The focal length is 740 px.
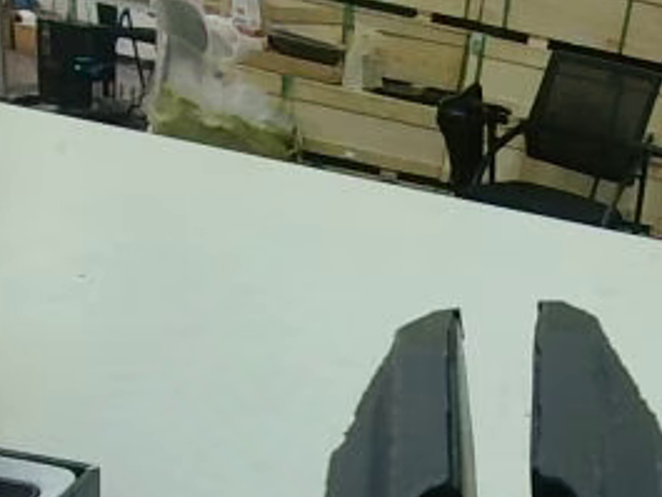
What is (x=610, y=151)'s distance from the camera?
2475 mm

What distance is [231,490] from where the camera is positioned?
0.24 m

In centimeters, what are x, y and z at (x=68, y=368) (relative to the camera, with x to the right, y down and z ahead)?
(-10.0, 4.8, 31.5)

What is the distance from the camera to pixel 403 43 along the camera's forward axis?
3036 millimetres

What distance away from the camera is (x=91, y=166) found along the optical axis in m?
0.67

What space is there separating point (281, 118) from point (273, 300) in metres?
2.56

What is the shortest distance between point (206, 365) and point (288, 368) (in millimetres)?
33

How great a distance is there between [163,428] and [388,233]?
336 millimetres

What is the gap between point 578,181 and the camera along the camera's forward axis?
267.9 cm

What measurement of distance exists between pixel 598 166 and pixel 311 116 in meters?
1.24

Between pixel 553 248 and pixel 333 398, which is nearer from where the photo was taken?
pixel 333 398

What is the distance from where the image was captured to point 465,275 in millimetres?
505

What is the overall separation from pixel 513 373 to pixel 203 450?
0.16 meters

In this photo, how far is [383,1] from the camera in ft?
9.99

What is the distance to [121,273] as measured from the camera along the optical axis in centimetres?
42.6

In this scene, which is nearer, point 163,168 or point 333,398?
point 333,398

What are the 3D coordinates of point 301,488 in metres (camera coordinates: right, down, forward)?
(-0.011, 0.079, 0.246)

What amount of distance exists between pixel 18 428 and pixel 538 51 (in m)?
2.82

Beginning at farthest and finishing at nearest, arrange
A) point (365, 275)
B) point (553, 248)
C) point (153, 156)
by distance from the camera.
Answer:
1. point (153, 156)
2. point (553, 248)
3. point (365, 275)

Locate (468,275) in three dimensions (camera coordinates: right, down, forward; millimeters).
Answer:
(92, 17, 506)

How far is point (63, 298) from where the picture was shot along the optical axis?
1.263 ft

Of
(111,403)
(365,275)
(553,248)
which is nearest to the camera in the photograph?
(111,403)
